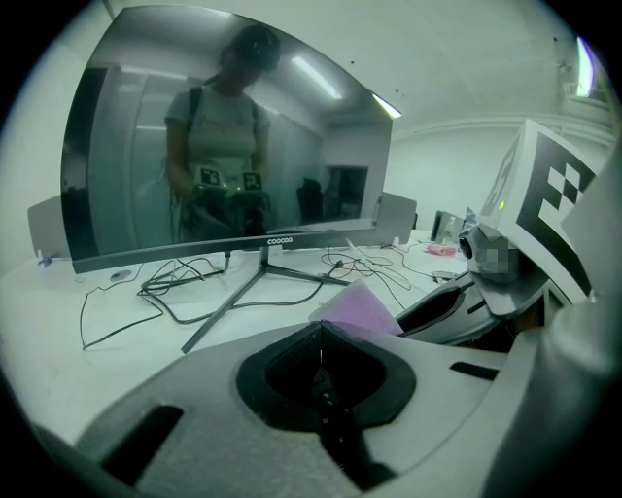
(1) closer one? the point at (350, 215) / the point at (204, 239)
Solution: the point at (204, 239)
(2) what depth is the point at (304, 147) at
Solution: 0.205m
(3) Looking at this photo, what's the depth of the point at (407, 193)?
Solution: 2.862m
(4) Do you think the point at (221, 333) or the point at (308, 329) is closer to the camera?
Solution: the point at (308, 329)
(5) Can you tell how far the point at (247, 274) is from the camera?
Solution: 0.322m
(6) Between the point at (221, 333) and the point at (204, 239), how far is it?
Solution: 0.128m
